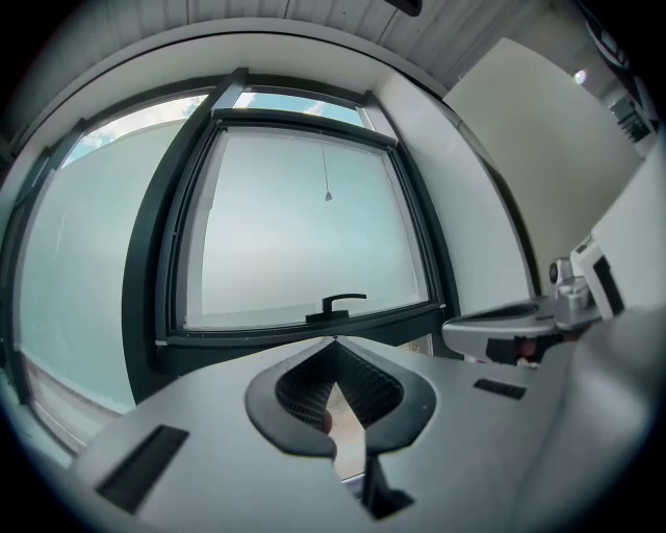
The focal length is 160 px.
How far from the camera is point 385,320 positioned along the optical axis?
407 millimetres

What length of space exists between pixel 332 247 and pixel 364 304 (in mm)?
208

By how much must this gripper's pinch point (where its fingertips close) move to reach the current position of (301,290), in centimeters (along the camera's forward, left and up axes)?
(31.7, 9.6, -2.1)

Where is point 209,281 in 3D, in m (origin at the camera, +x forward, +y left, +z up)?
(0.352, 0.326, -0.046)

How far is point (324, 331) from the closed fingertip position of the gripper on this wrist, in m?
0.258

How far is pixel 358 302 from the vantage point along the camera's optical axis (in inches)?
18.60

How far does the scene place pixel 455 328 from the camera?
0.111 metres

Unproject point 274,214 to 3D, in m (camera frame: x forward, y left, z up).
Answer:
(0.459, 0.183, 0.154)

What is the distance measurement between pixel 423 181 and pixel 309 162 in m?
0.492

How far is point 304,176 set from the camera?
1.754 feet

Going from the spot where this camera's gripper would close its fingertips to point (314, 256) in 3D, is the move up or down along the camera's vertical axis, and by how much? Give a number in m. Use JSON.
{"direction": "up", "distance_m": 0.077}

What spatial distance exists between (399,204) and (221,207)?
68.4 centimetres

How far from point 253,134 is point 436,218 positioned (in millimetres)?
837

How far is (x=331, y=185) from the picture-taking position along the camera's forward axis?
56.2 cm

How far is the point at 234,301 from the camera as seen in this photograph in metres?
0.362

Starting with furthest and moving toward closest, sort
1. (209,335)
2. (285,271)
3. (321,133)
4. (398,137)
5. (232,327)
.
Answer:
(398,137) > (321,133) > (285,271) > (232,327) > (209,335)

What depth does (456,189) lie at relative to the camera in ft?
1.500

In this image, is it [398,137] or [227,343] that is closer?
[227,343]

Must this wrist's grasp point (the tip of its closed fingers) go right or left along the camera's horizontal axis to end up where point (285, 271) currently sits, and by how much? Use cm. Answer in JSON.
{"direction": "left", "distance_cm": 14.0}

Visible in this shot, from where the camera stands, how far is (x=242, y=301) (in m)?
0.370

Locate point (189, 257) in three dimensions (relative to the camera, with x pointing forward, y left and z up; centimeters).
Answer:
(34.2, 39.2, 1.8)

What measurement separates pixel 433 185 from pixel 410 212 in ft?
0.532

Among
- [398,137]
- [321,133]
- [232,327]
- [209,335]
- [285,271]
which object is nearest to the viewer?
[209,335]

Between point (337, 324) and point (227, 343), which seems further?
point (337, 324)

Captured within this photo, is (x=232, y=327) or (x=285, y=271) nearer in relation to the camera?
(x=232, y=327)

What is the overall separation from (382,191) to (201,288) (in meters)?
0.757

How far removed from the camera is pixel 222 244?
38.6 cm
